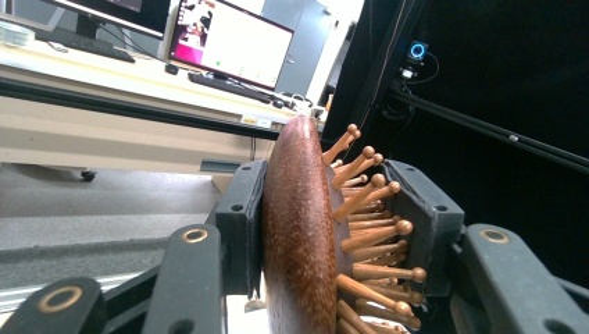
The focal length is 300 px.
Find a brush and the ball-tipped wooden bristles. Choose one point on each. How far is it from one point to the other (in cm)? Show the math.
Brush: at (299, 230), depth: about 7.2 cm
Ball-tipped wooden bristles: at (371, 241), depth: about 8.4 cm
Gap in the image plane: about 2.1 cm
Depth gap = 8.4 - 7.2 = 1.2 cm
Total distance = sqrt(gap in the image plane^2 + depth gap^2) = sqrt(2.1^2 + 1.2^2) = 2.4 cm
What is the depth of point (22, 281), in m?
1.032
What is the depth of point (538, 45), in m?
1.020
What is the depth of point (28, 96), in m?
0.760
